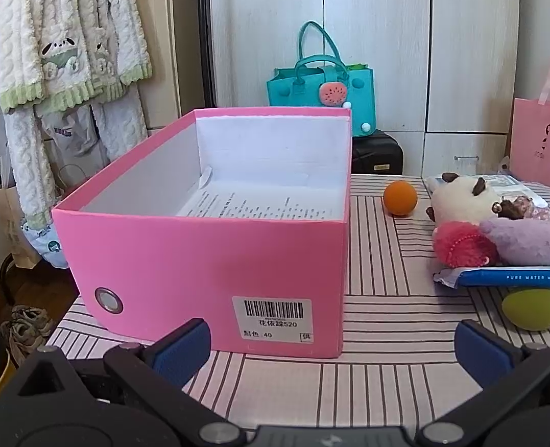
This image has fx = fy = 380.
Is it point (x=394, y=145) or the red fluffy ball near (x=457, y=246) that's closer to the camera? red fluffy ball near (x=457, y=246)
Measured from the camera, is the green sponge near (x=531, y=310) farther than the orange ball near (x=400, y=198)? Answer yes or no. No.
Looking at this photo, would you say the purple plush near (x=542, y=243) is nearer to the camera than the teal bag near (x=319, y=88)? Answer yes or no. Yes.
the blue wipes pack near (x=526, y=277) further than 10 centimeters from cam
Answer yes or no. Yes.
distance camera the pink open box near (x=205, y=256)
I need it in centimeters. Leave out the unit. 22.1
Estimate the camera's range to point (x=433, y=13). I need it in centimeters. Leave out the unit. 102.5
